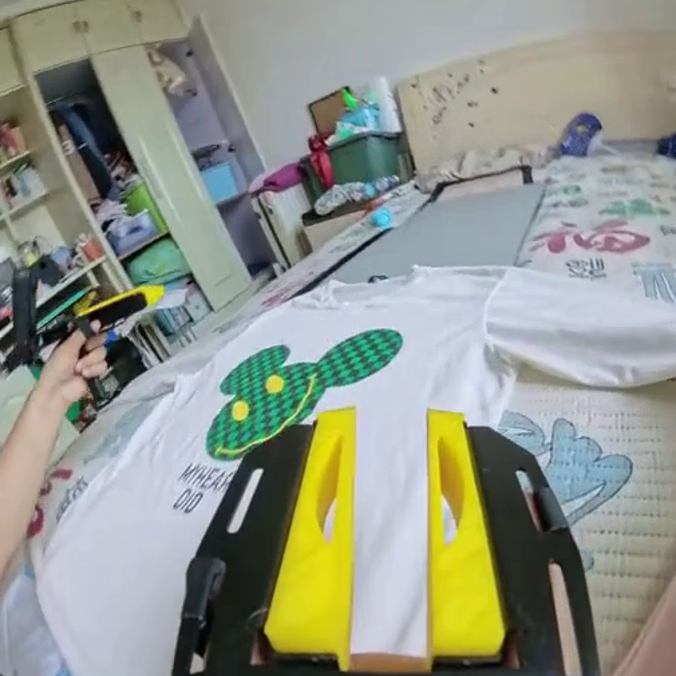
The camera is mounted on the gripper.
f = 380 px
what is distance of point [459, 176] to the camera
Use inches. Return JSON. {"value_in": 97.5}
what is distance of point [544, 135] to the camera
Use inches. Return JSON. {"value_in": 98.9}
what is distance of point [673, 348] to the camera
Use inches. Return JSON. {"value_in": 13.9}
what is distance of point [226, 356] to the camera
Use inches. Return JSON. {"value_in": 41.1}
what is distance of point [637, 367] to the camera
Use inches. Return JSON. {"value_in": 15.0}
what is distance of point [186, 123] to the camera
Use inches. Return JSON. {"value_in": 158.3}
